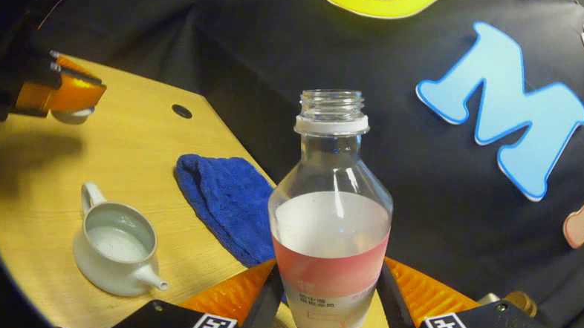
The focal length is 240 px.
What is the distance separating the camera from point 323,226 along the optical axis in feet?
0.262

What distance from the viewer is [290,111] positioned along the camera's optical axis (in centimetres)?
52.2

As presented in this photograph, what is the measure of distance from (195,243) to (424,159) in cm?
39.1

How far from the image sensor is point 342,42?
1.526 ft

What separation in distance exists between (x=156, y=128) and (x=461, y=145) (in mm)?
574

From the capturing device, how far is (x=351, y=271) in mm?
82

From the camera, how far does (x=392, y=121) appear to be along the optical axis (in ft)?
1.345

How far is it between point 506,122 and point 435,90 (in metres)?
0.159

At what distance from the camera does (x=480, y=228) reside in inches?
12.51

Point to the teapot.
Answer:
(114, 248)

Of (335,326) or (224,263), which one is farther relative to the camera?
(224,263)

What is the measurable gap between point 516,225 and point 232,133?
0.703 m

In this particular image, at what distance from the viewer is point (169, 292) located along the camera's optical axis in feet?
0.561

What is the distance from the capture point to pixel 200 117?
0.586 metres

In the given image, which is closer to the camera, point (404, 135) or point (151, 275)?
point (151, 275)

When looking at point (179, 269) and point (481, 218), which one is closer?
point (179, 269)

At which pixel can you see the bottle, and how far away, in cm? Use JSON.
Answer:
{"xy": [330, 222], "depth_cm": 8.0}

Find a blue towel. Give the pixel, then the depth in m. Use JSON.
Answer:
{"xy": [222, 199], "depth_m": 0.317}

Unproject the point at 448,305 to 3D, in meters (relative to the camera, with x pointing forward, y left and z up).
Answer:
(0.064, -0.059, -0.066)

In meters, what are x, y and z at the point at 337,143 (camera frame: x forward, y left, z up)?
(0.080, -0.015, 0.008)
